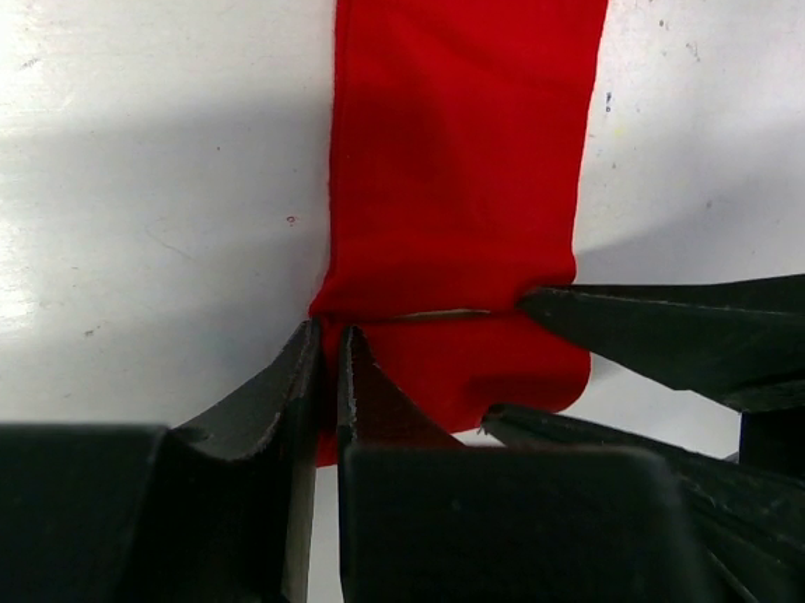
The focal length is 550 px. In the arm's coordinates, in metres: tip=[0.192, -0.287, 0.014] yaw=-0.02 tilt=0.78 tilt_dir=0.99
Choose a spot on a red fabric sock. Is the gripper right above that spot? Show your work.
Red fabric sock: at (466, 32)
Going straight down, the gripper lands at: (319, 325)
Gap right in the image ≈ 0.040 m
Gap up in the image ≈ 0.081 m
Image right, in the arm's axes = (cos(yaw), sin(yaw)) = (cos(-0.02), sin(-0.02)) = (1.000, -0.020)
Image up, in the arm's axes = (-sin(yaw), cos(yaw)) = (0.020, 1.000)
Move = gap right * image right + gap up * image up = 0.040 * (1.000, -0.020) + 0.081 * (0.020, 1.000) = (0.042, 0.080) m
New position = tip + move = (0.192, -0.287) + (0.042, 0.080) = (0.234, -0.207) m
Distance to move = sqrt(0.042^2 + 0.080^2) = 0.090 m
Lined up (within 0.02 m)? 0.090 >= 0.02, so no
